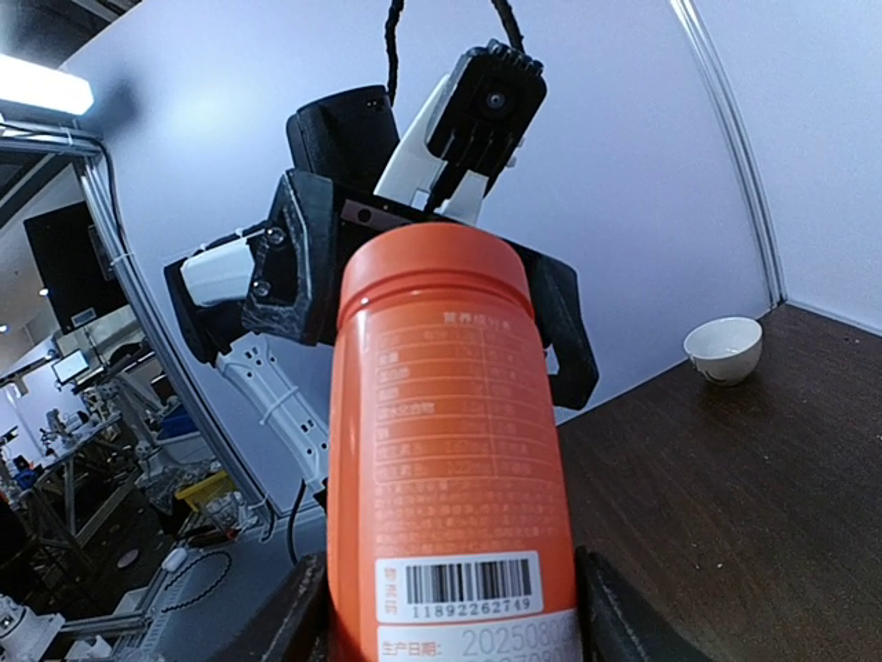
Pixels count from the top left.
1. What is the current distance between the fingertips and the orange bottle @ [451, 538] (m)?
0.030 m.
